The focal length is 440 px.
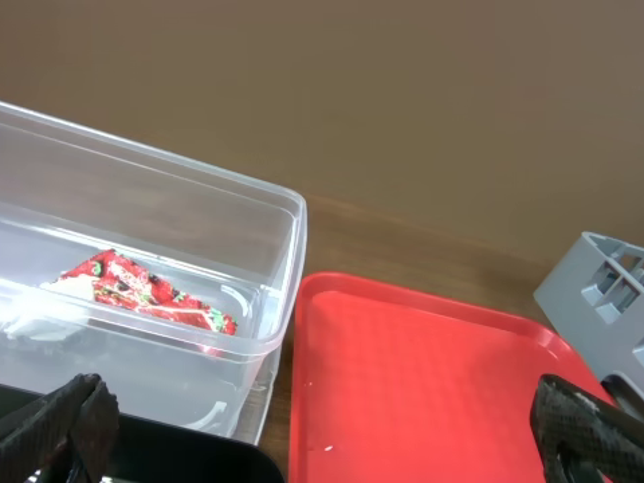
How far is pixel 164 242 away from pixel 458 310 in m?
0.297

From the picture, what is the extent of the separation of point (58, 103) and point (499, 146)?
587 mm

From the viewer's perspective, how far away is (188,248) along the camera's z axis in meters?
0.387

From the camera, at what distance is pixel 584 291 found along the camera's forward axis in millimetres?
473

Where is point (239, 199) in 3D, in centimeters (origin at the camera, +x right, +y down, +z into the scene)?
(-6.6, -3.4, 35.1)

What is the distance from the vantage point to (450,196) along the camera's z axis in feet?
2.080

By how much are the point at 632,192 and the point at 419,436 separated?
54.6cm

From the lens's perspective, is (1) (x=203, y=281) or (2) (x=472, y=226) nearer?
(1) (x=203, y=281)

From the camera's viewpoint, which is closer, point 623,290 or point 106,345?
point 106,345

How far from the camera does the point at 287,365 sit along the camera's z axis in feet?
1.084

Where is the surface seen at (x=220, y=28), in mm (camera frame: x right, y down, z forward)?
(-120, -253, 517)

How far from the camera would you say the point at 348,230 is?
563 mm

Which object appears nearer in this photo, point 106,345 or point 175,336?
point 175,336

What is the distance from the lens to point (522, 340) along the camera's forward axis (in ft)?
1.508

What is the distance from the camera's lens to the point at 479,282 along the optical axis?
55.1 centimetres

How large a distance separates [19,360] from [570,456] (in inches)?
11.77

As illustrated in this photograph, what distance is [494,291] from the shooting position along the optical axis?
21.37 inches
